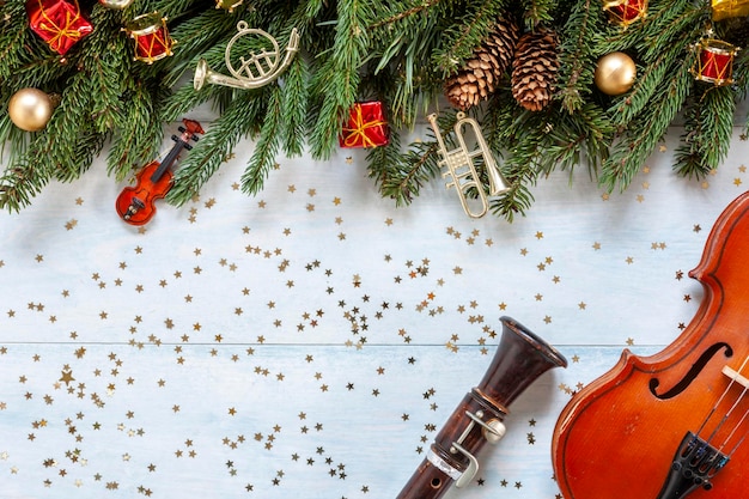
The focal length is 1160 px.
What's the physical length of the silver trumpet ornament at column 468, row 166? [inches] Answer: about 3.5 inches
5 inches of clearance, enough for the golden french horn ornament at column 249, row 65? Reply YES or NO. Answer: YES
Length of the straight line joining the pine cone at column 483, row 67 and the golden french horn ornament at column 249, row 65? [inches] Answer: about 7.4 inches
